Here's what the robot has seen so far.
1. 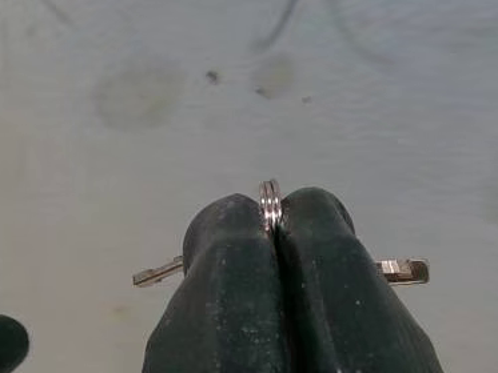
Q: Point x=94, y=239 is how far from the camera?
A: approx. 427 millimetres
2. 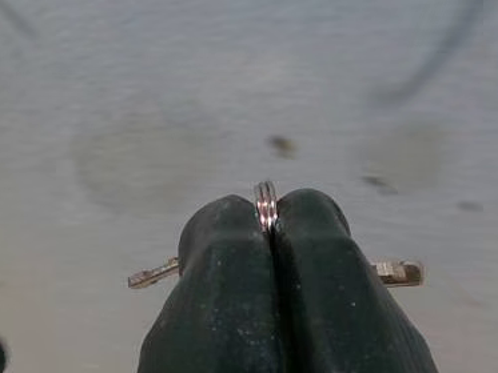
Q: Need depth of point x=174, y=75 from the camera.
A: approx. 200 millimetres
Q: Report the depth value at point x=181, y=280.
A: approx. 73 millimetres
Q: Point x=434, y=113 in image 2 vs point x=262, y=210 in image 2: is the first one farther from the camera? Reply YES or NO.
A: YES
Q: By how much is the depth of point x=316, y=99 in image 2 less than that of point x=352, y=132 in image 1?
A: 124 millimetres
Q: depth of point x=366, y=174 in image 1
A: approx. 304 millimetres
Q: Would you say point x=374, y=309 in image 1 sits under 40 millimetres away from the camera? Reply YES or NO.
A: NO
